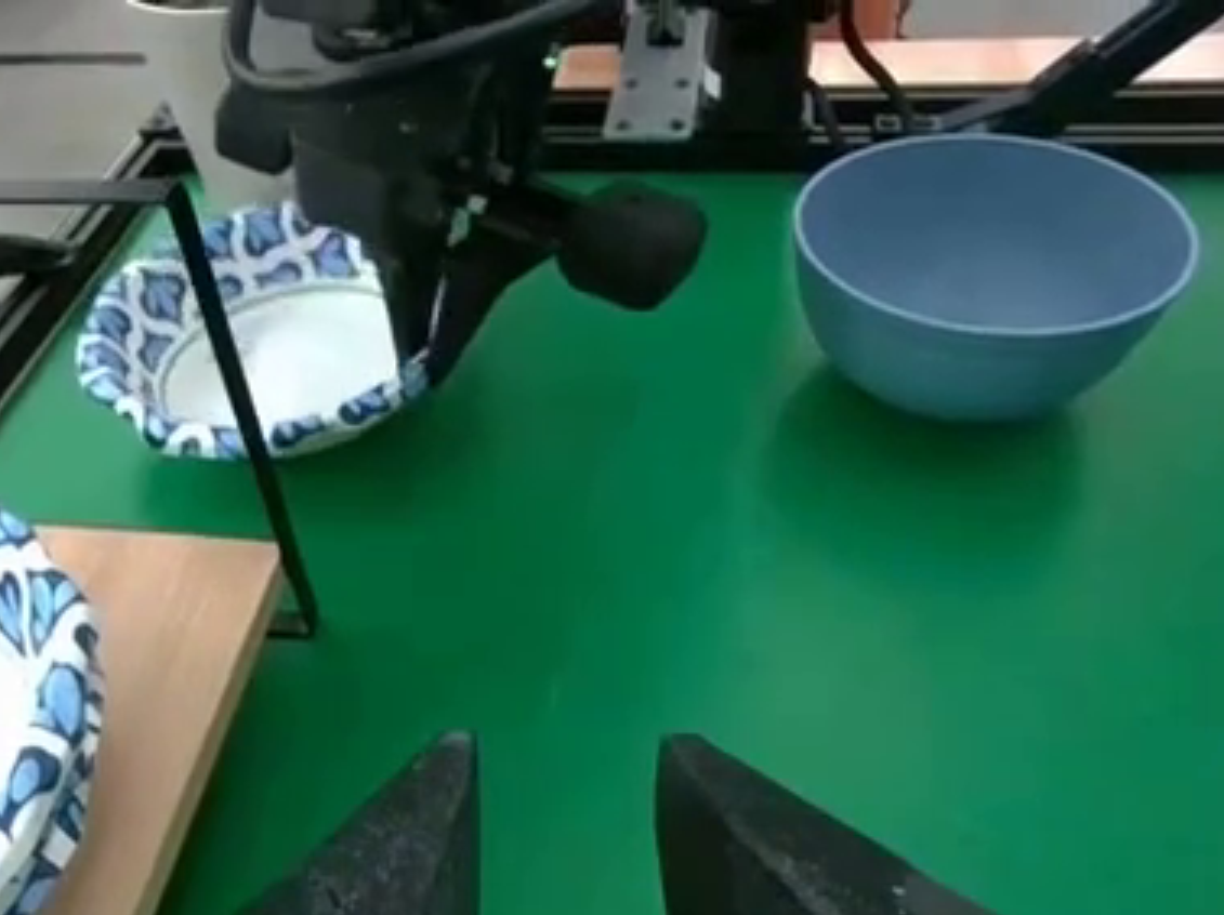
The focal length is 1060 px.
Q: Relative to the grey-blue bowl at (995, 248), which way is the top white-blue bowl at (144, 387) in the photo: right or left?
1: right
2: left
A: 2: left
Q: Is the width of the grey-blue bowl at (995, 248) under 9 centimetres?
1: No
2: Yes
A: 1: No
Q: Moving the top white-blue bowl at (144, 387) toward the grey-blue bowl at (995, 248): up or down, as seen in the picture?
1: down
2: up
A: 2: up
